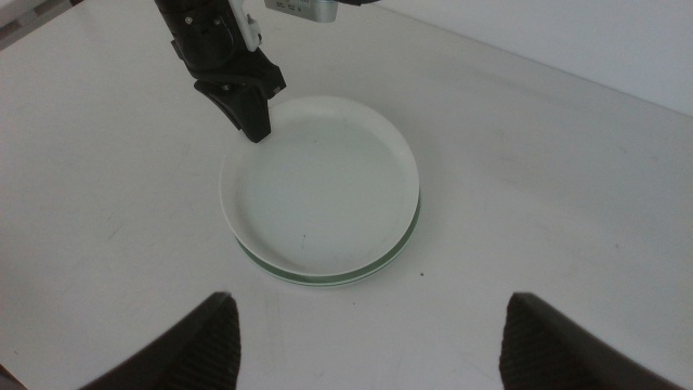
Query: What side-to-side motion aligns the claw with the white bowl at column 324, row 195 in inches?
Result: left: 1.2 inches
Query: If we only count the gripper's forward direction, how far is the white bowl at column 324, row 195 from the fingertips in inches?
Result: 14.4 inches
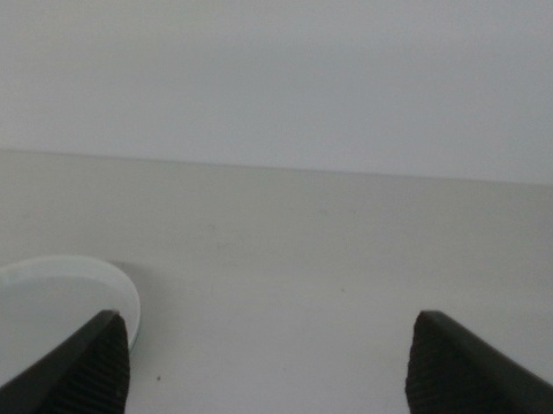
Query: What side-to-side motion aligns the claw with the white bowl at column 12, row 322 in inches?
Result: left: 8.4 inches
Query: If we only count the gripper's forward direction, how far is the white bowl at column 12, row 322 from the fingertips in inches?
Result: 12.0 inches
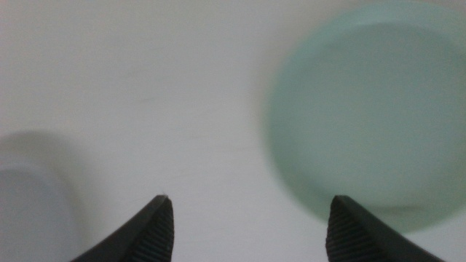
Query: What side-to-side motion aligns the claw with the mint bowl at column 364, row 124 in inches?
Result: right: 4.1 inches
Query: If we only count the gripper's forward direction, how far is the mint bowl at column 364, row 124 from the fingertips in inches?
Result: 6.4 inches
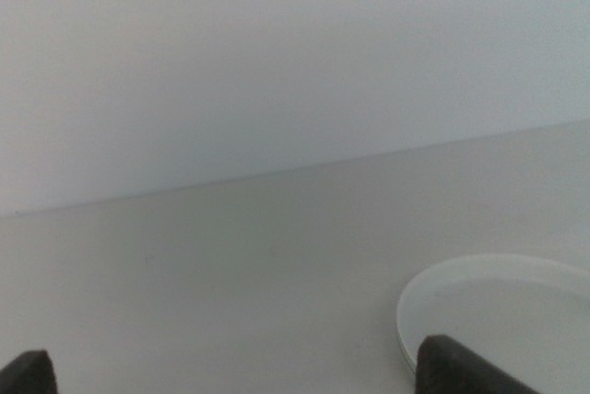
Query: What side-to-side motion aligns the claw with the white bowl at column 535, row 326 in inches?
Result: right: 9.6 inches
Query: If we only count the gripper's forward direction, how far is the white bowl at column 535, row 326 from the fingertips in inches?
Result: 12.2 inches
